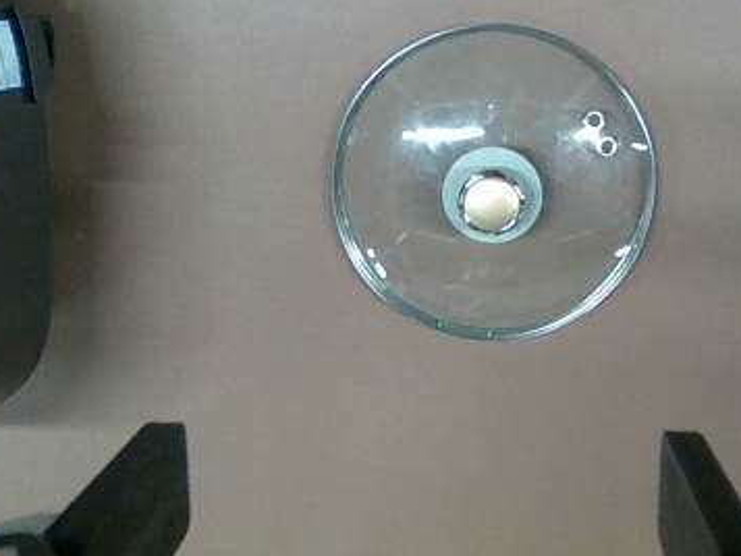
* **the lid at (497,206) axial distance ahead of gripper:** 0.379 metres
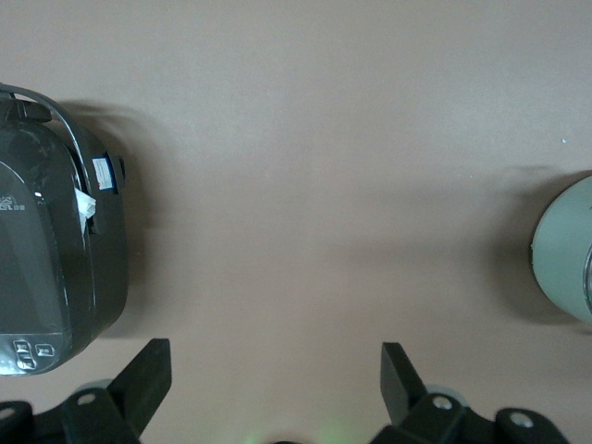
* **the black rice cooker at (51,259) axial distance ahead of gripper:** 0.270 metres
